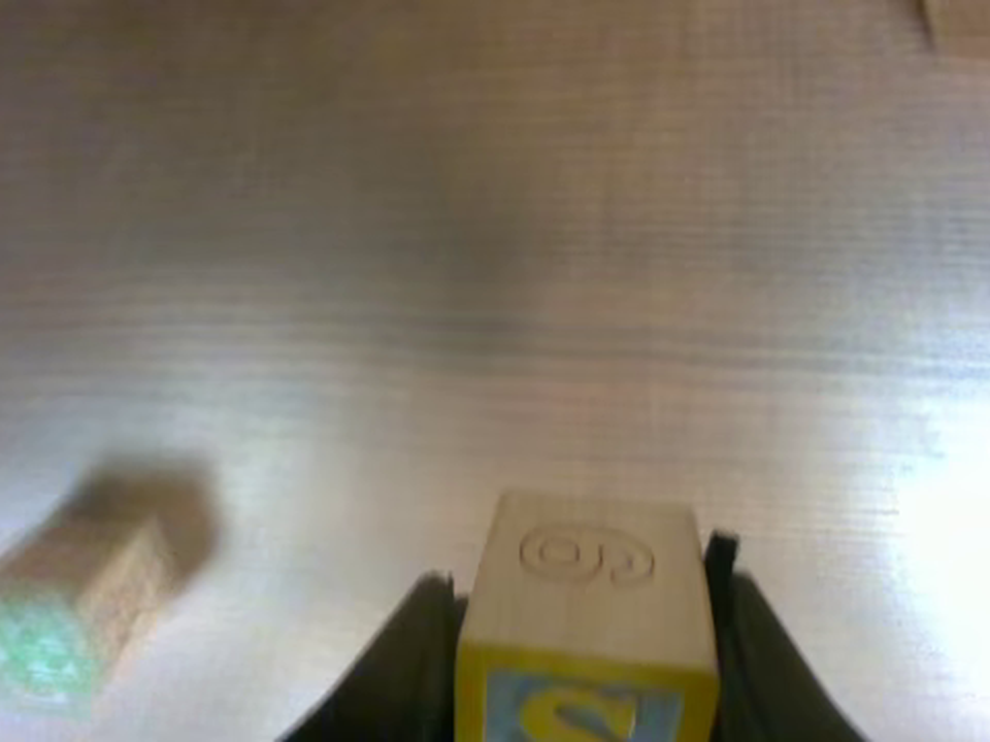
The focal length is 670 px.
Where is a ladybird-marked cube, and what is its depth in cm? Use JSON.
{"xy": [586, 658], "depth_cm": 6.4}
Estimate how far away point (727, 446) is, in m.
0.15
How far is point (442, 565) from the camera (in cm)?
17.5
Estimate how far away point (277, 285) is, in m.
0.14
